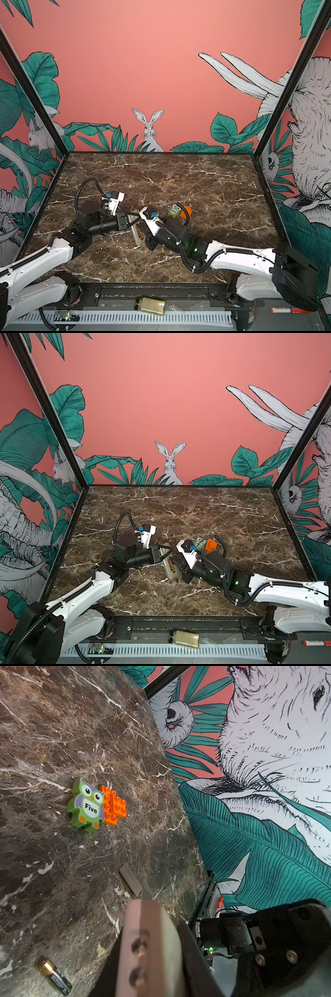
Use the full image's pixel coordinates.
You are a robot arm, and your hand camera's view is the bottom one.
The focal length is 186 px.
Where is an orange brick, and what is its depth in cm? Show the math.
Position in the image: (115, 806)
Edges: (111, 790), (117, 824)
Size in pixels = √((117 - 111)² + (824 - 790)²) = 35 px
Physical size ≈ 6.2 cm
Distance from the camera = focal length · physical size / size in pixels = 186 · 6.2 / 35 = 32.9 cm
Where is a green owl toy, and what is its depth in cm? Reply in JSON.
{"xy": [86, 806], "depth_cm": 27.5}
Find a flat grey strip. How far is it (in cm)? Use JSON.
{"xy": [130, 879], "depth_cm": 33.1}
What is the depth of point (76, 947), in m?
0.22
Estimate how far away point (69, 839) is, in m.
0.26
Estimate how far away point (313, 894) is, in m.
0.62
